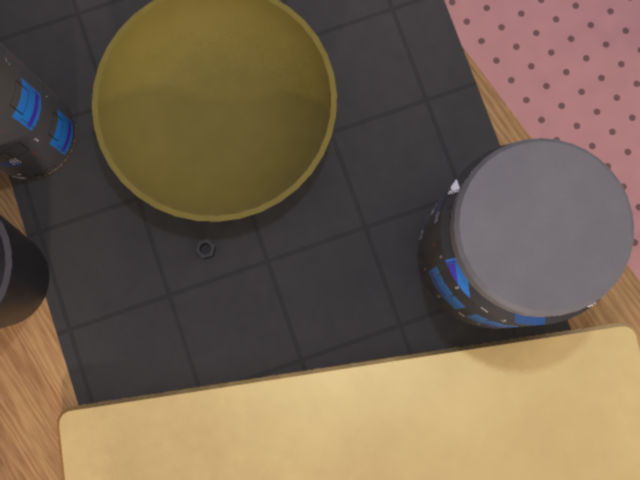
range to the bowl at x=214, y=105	46.0 cm
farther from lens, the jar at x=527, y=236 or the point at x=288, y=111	the point at x=288, y=111
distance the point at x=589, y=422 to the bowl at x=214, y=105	27.0 cm
